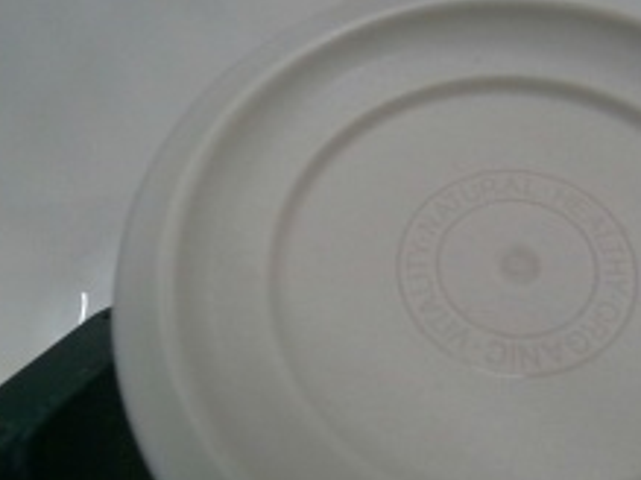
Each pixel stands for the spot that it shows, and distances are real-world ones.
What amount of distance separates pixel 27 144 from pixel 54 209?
1.7cm

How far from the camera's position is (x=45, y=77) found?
0.142 metres

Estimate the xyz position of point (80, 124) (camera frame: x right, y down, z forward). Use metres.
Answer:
(-0.051, -0.025, 0.152)

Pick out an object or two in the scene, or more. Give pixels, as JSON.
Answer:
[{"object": "round white lid", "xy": [534, 323]}]

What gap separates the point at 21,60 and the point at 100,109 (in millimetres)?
20

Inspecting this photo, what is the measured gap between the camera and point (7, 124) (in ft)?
0.462

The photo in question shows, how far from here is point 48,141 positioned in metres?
0.149

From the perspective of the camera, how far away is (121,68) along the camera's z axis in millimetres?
154

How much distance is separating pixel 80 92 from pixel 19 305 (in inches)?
1.99

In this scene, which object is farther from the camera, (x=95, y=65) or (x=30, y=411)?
(x=95, y=65)

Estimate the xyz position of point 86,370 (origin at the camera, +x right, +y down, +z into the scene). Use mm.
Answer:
(-24, 14, 72)

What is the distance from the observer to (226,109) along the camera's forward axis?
3.30 inches

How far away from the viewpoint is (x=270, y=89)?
0.282 ft

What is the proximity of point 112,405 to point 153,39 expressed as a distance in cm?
10.6

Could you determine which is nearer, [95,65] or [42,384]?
[42,384]

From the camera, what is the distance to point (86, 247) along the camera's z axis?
16.7 centimetres

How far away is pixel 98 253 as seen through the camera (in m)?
0.171
